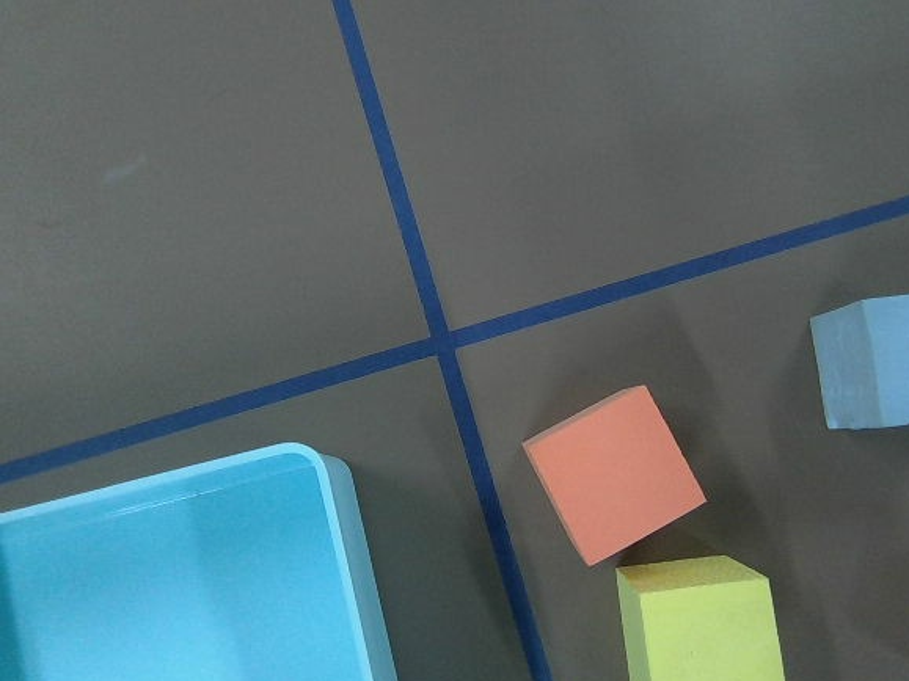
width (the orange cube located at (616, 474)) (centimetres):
6.3
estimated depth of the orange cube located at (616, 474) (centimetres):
33.3
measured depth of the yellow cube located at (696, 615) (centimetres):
32.3
